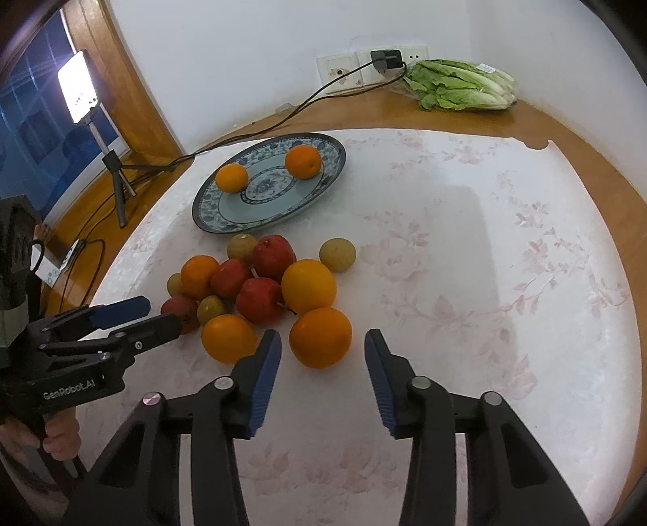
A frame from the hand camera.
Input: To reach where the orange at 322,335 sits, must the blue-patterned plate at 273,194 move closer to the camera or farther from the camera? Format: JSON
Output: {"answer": "closer"}
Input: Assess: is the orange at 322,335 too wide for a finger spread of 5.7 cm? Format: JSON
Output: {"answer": false}
